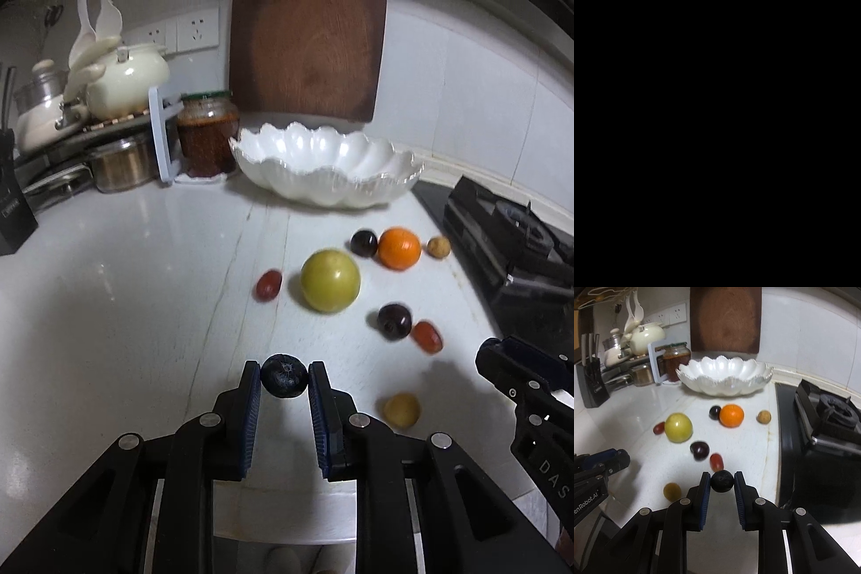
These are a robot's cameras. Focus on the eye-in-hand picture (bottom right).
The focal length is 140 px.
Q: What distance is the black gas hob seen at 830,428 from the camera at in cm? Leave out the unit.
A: 17
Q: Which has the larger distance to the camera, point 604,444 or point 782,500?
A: point 604,444
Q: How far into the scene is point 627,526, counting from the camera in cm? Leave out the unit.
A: 4
